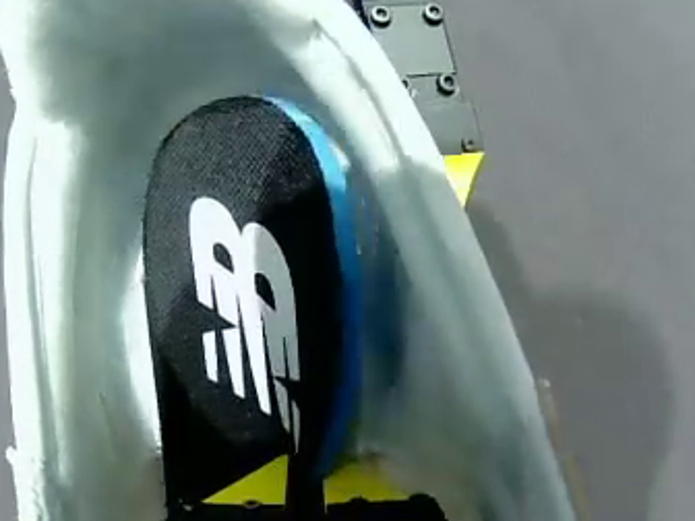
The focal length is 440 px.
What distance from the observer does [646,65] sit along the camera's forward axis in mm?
170

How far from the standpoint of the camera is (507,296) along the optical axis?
0.15m

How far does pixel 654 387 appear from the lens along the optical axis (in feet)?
0.45

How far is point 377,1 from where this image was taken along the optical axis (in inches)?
4.12

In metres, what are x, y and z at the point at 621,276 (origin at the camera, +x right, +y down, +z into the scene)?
(0.107, 0.003, 0.147)

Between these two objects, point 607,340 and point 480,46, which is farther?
point 480,46

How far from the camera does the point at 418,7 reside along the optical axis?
105mm

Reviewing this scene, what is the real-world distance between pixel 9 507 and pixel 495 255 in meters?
0.22

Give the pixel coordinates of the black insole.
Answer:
[245,298]

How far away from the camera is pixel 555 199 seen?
0.502 feet

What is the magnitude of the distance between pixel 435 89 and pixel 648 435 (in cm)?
15.0

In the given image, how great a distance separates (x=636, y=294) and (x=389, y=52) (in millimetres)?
128

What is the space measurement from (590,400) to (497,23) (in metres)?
0.16

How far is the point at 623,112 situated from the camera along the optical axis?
16.2cm

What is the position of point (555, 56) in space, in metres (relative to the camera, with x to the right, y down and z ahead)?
(0.095, -0.093, 0.167)

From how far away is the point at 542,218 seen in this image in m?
0.15

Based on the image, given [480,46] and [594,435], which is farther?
[480,46]
